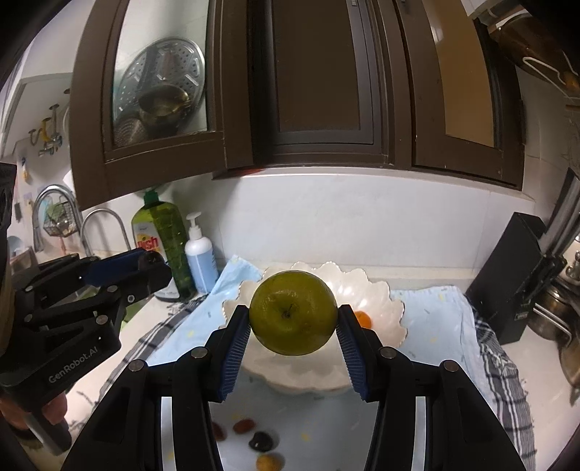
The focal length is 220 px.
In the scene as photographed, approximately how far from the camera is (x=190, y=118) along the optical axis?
35.9cm

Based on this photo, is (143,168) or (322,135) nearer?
(143,168)

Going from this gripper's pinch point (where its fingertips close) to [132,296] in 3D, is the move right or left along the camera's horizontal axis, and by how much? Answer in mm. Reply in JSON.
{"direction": "left", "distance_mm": 97}

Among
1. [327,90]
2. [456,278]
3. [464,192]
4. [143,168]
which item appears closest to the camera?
[143,168]

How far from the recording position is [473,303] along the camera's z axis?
1.163 ft

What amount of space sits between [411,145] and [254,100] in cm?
39.3

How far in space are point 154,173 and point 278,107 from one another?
354 millimetres

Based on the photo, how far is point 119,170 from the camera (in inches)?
9.71

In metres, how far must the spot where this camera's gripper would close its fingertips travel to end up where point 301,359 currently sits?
0.224

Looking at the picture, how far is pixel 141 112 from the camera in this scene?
0.939 feet

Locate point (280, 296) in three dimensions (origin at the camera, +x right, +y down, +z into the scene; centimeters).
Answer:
(-0.6, 2.3, 10.6)

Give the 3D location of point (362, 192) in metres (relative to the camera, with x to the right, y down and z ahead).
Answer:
(0.127, -0.105, 0.388)

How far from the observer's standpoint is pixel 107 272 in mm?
120

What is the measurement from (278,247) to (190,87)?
39.1 centimetres

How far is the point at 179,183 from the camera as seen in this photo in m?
0.444

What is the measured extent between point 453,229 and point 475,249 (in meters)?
0.090

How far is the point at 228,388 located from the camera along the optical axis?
2.69 inches

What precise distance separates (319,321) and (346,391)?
0.232 meters

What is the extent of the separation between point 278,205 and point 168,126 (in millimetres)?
280

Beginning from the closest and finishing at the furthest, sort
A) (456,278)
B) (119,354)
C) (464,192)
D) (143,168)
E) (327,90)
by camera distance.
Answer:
(143,168), (119,354), (464,192), (456,278), (327,90)

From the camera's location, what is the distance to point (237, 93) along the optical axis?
1.103 ft

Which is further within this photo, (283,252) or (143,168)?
(283,252)

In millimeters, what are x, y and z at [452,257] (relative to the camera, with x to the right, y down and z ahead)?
(353, 17, 403)

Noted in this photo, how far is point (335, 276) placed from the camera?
0.438 m

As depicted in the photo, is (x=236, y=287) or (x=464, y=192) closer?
(x=464, y=192)

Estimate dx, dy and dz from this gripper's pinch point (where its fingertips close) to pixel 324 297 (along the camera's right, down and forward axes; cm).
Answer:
(1.4, -1.3, -2.2)

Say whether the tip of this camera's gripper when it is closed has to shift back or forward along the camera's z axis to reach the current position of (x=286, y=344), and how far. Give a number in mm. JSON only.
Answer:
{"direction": "back", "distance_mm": 28}
